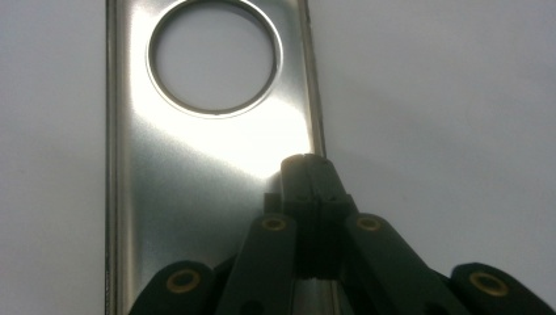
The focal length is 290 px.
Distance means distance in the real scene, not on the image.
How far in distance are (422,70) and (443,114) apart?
0.020 m

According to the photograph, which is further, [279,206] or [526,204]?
[526,204]

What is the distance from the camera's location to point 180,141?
98 millimetres

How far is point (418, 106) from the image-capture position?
115 mm

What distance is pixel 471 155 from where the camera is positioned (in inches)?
4.39

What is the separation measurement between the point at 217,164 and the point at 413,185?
0.244 feet

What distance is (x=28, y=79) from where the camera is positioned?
0.315 feet

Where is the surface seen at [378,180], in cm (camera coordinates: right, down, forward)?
(3.9, 0.8, 10.9)

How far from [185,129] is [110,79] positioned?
31mm

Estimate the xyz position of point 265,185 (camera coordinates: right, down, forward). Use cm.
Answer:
(-0.4, 0.9, 9.8)

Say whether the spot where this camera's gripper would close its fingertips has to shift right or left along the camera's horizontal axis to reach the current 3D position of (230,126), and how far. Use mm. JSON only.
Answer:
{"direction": "left", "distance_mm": 26}

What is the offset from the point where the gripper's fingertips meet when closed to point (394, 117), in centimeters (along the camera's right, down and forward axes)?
(3.8, -2.5, 0.1)

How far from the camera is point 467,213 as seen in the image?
0.352 ft

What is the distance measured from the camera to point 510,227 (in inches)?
4.21

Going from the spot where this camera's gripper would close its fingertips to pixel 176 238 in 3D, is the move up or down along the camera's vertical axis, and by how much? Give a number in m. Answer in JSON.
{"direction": "down", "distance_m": 0.018}

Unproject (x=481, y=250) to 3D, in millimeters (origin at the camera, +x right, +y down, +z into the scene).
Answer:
(76, 34, 105)

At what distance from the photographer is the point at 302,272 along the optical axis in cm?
8.1

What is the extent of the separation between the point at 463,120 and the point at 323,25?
0.068m

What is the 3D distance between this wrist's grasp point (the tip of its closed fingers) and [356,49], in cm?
5.9

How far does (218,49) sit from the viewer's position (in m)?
0.108

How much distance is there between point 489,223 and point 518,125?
43 mm

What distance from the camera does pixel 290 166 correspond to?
0.093 metres

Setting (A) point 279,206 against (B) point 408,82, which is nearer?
(A) point 279,206

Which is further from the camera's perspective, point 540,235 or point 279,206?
point 540,235
